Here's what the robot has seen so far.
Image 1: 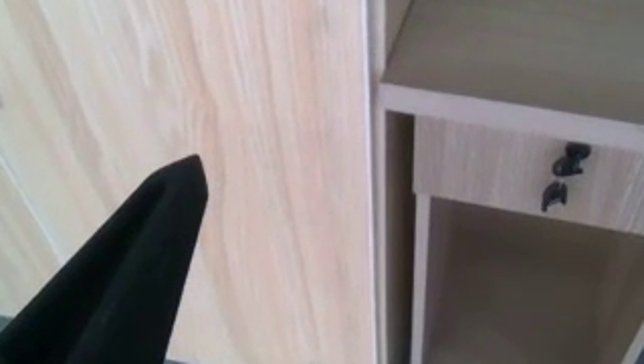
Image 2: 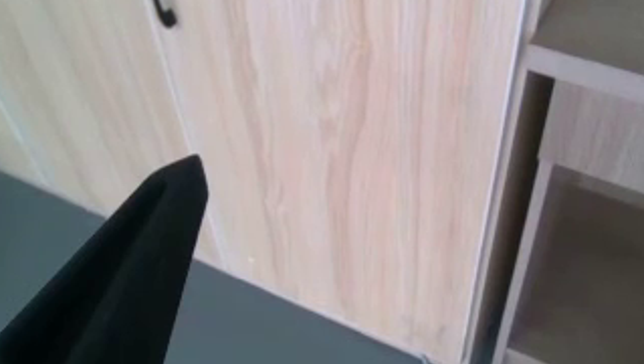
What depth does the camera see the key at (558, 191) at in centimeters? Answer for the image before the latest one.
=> 53.0 cm
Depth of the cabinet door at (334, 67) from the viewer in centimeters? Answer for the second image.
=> 66.5 cm
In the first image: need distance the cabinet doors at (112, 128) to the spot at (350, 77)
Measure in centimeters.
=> 25.2 cm
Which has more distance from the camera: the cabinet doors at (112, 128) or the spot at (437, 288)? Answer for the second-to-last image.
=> The spot at (437, 288)
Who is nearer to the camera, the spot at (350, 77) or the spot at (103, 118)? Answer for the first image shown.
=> The spot at (350, 77)
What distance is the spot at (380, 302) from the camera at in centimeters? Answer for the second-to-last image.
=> 74.3 cm
